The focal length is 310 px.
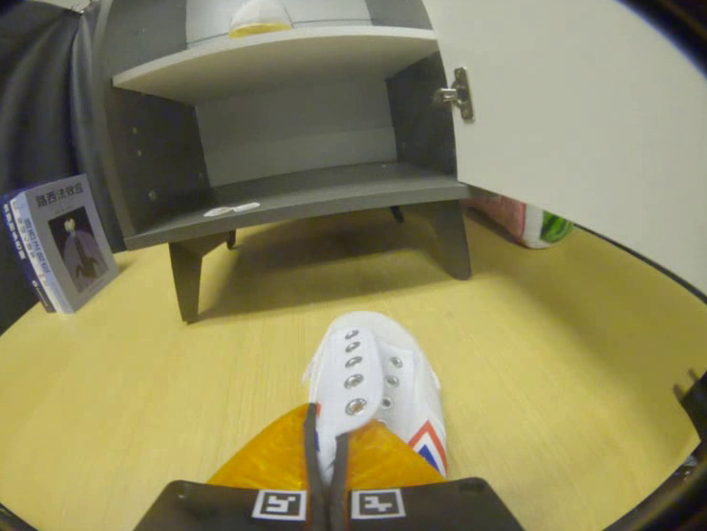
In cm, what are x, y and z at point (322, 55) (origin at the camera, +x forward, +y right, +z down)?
(27.4, -2.8, -27.0)

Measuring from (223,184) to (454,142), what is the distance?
382mm

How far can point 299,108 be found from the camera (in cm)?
45.3

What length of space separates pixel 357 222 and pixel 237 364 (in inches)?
15.92

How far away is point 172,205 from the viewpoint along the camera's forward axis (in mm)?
327

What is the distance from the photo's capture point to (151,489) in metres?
0.124

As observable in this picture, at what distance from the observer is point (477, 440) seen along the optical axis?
17.0cm

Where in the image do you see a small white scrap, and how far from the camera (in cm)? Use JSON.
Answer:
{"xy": [228, 210], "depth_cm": 28.1}

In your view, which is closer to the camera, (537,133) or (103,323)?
(537,133)

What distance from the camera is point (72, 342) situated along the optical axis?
286 mm

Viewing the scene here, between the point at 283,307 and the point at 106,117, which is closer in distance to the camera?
the point at 106,117

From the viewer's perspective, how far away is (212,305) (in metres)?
0.361

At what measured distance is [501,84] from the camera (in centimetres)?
17.9

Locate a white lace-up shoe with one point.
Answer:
[374,370]

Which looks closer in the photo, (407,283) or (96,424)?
(96,424)

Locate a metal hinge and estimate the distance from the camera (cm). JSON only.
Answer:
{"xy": [455, 95], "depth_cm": 23.9}

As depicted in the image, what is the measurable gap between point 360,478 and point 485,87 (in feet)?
0.957

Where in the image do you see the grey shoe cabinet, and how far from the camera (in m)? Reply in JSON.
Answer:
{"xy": [283, 135], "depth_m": 0.472}

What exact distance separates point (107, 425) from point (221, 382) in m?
0.124

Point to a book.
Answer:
(60, 240)

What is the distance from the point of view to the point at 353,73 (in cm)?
37.6

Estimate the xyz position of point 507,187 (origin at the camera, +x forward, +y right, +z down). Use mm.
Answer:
(219, 122, -72)
